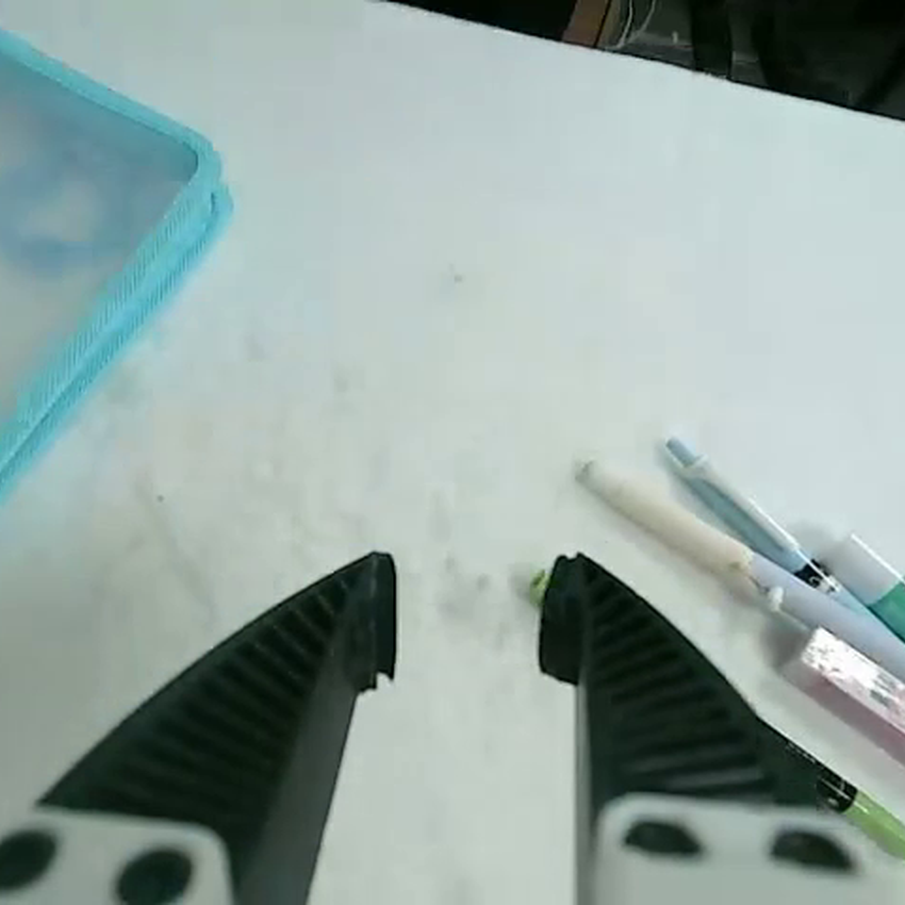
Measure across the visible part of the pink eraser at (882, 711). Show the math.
Actual size ≈ 2.2 cm
Edge pixels: (866, 734), (904, 682)
Apparent size = √((904 - 866)² + (734 - 682)²) = 64 px
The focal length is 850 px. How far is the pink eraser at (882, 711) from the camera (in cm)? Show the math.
Distance from the camera = focal length × actual size / apparent size = 850 × 2.2 / 64 = 29.2 cm
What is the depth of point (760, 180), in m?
0.42
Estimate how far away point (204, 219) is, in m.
0.35
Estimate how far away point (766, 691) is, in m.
0.28
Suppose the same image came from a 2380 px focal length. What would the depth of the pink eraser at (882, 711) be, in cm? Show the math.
Distance from the camera = focal length × actual size / apparent size = 2380 × 2.2 / 64 = 81.8 cm
